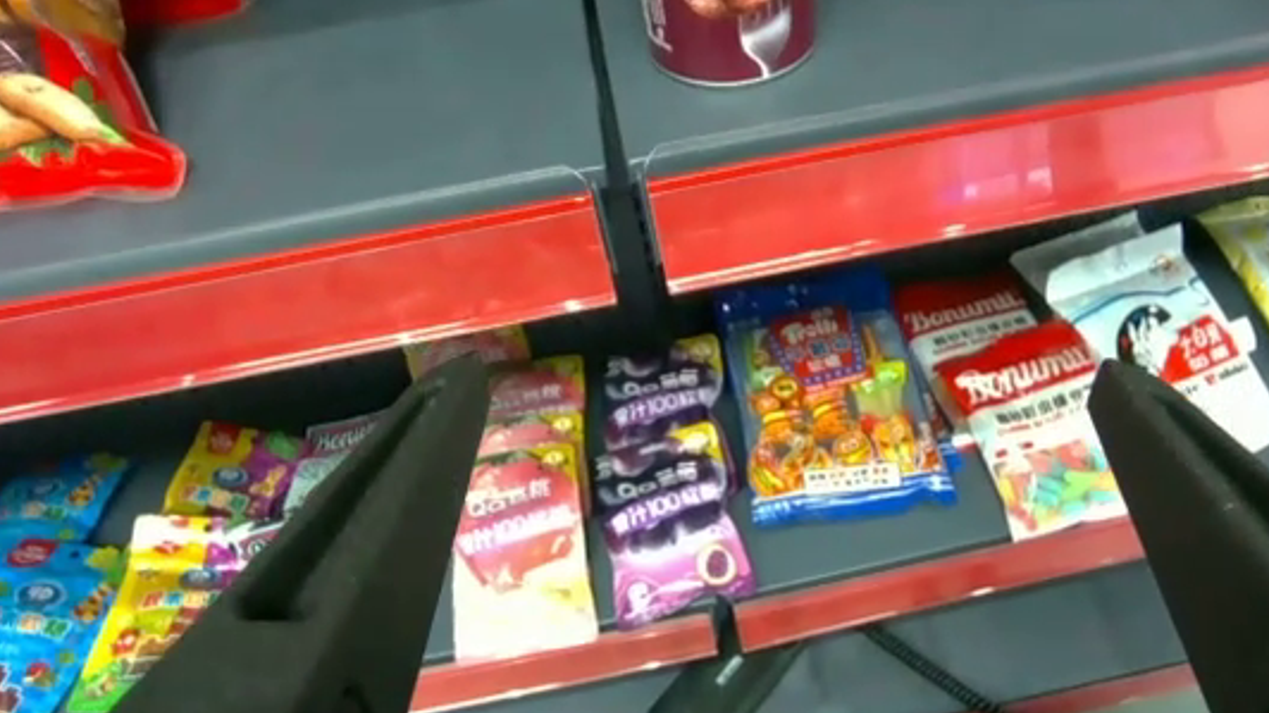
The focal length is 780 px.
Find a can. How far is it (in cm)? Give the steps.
Position in the image: (728, 22)
Endpoints: (647, 31), (814, 31)
Size in pixels = 814 − 647 = 167 px
Real size ≈ 6.1 cm
Distance = focal length × real size / size in pixels = 780 × 6.1 / 167 = 28.5 cm
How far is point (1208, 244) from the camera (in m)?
0.776
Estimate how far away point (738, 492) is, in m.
0.650
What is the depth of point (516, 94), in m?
0.297
